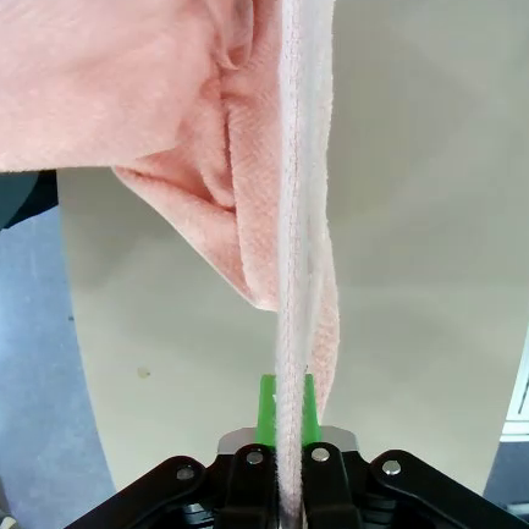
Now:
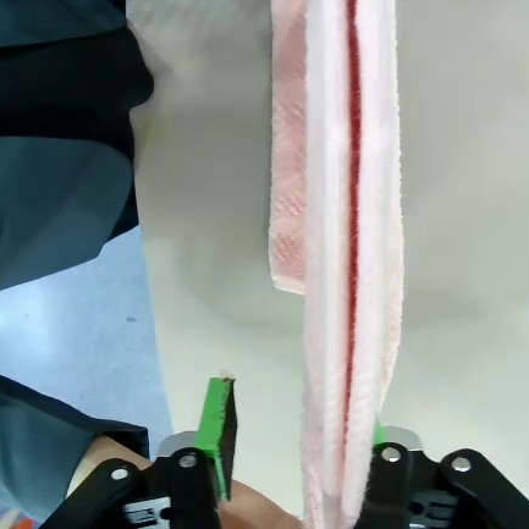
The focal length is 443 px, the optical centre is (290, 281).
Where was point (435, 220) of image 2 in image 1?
[343, 221]
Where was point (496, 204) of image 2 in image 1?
[406, 206]
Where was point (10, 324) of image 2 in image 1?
out of view
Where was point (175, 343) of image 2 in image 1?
[94, 341]
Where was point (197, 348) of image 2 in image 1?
[115, 346]
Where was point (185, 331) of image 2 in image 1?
[103, 329]
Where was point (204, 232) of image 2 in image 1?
[119, 231]
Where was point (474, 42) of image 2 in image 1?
[388, 43]
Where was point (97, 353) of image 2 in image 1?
[40, 352]
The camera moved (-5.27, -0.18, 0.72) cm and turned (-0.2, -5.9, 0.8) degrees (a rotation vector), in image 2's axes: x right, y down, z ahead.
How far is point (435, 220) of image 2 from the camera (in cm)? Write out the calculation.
Match in image 1: (343, 221)
Lens distortion: too large to triangulate
Estimated depth ≈ 46.5 cm
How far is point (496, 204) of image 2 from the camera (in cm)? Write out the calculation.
Match in image 1: (406, 206)
Lens distortion: too large to triangulate
Estimated depth ≈ 44.3 cm
